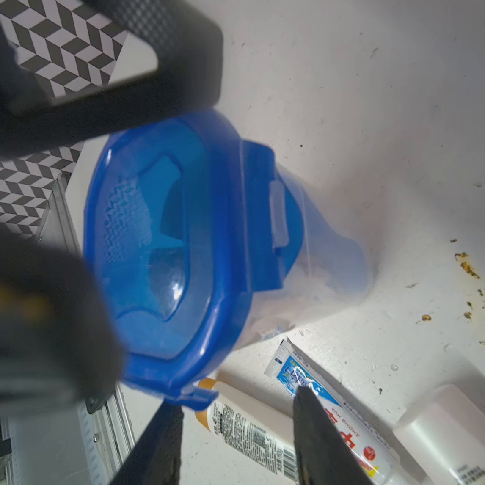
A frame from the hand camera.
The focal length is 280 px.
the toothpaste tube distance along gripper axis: 7.9 cm
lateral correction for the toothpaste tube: right by 4.8 cm
